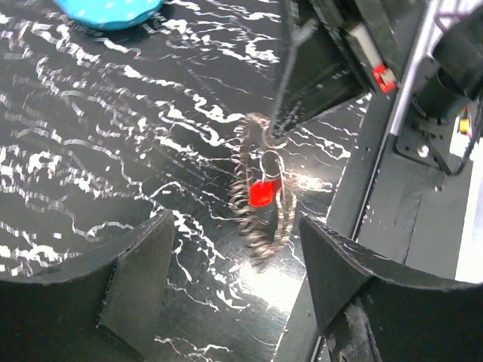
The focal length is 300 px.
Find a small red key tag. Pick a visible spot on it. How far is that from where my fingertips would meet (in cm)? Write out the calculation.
Where the fingertips would meet: pixel (238, 222), depth ≈ 14.9 cm
Small red key tag: pixel (262, 191), depth ≈ 38.2 cm
Ahead = object depth − fingertip depth = 38.2 − 14.9 = 23.3 cm
Right of the fingertips ≈ 2.7 cm
Down from the fingertips ≈ -0.9 cm
Total distance = √(ahead² + right² + down²) = √(23.3² + 2.7² + (-0.9)²) = 23.5 cm
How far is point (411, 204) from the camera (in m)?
0.376
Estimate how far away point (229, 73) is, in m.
0.462
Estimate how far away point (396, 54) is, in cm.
17.5
